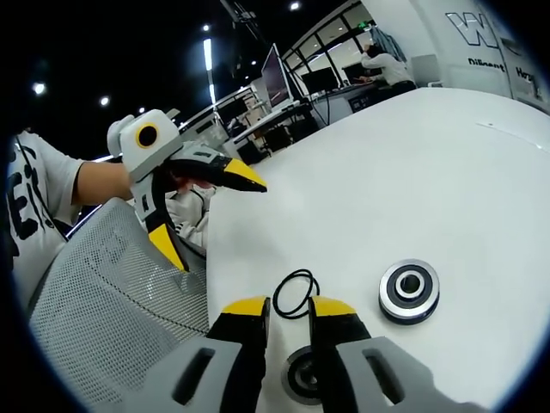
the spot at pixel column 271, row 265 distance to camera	7.4 inches
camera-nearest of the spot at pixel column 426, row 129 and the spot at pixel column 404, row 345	the spot at pixel column 404, row 345
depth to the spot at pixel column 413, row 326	3.0 inches
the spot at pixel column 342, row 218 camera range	7.6 inches
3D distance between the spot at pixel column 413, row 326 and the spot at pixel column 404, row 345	0.6 inches
